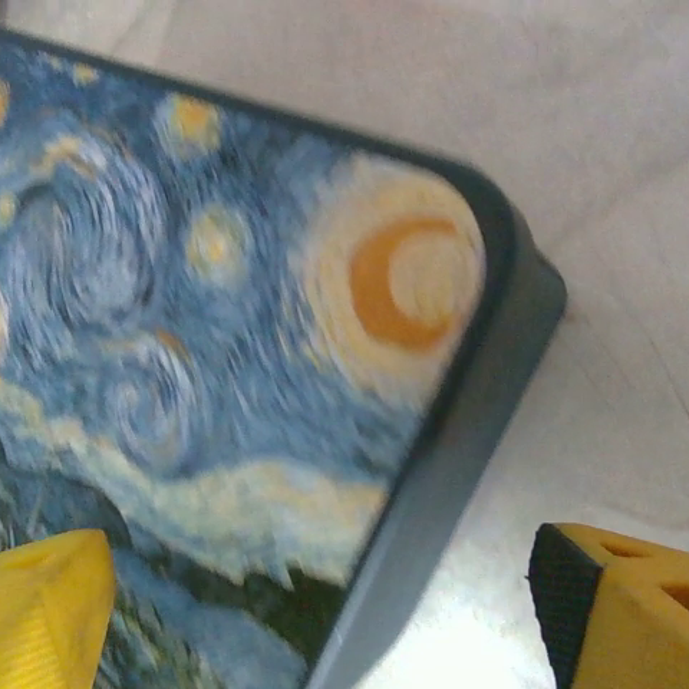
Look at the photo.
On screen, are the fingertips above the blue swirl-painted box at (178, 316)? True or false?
false
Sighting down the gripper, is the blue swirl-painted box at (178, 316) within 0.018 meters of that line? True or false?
false
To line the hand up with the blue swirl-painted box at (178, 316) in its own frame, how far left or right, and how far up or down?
0.027 meters left and 0.031 meters up
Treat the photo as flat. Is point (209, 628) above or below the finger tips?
below
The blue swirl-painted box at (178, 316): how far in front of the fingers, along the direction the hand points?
0.030 meters
